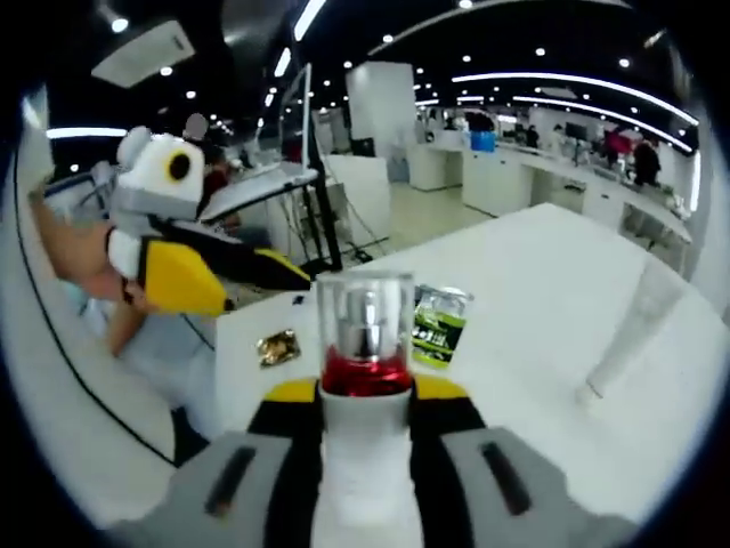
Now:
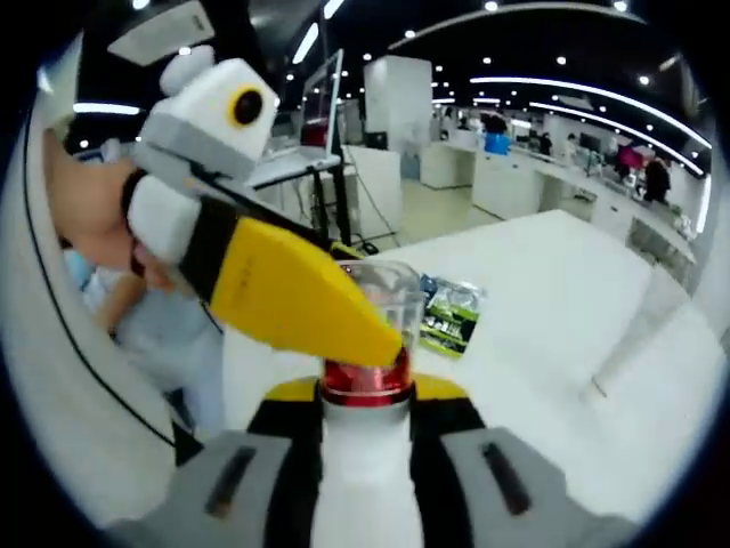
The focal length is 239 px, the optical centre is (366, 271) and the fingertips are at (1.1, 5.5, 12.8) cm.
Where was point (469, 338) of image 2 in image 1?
[455, 346]
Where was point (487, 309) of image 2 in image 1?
[474, 315]
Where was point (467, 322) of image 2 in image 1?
[453, 329]
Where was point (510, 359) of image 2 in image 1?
[500, 363]
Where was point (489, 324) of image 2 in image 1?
[478, 329]
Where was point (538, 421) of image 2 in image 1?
[532, 425]
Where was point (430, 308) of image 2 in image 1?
[415, 317]
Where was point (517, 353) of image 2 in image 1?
[507, 357]
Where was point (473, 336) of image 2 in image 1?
[460, 343]
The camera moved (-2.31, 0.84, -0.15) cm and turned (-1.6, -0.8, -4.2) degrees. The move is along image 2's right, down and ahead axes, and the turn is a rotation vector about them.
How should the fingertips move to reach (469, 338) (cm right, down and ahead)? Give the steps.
In image 1: (455, 346)
Lens distortion: too large to triangulate
Estimated depth ≈ 28.6 cm
Right of the camera ≈ 13.5 cm
Down from the camera ≈ 8.9 cm
Offset = (right, down, depth) - fingertips = (13.5, 8.9, 28.6) - (1.1, 5.5, 12.8) = (12.4, 3.4, 15.8) cm
Between the fingers? no
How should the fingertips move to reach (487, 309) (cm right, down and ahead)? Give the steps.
In image 1: (474, 315)
Lens distortion: too large to triangulate
Estimated depth ≈ 32.8 cm
Right of the camera ≈ 18.4 cm
Down from the camera ≈ 5.9 cm
Offset = (right, down, depth) - fingertips = (18.4, 5.9, 32.8) - (1.1, 5.5, 12.8) = (17.3, 0.4, 20.0) cm
Between the fingers? no
